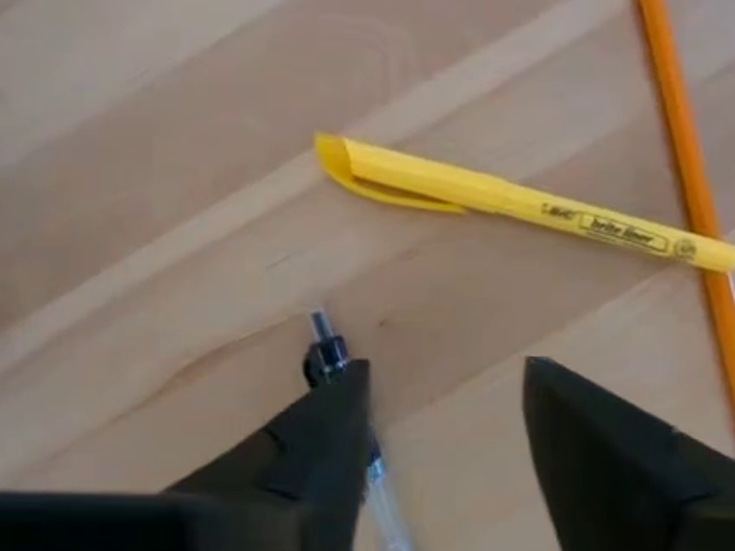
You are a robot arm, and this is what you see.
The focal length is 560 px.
What's the z-distance of point (x=179, y=429) from the camera, in inches? Tell me briefly. Answer: 7.5 inches, roughly.
What's the z-distance of point (x=7, y=66) from the camera, in inches? Tell me briefly. Answer: 7.6 inches, roughly.
What's the z-distance of point (x=133, y=255) from the camera, in inches? Tell me briefly. Answer: 7.6 inches, roughly.
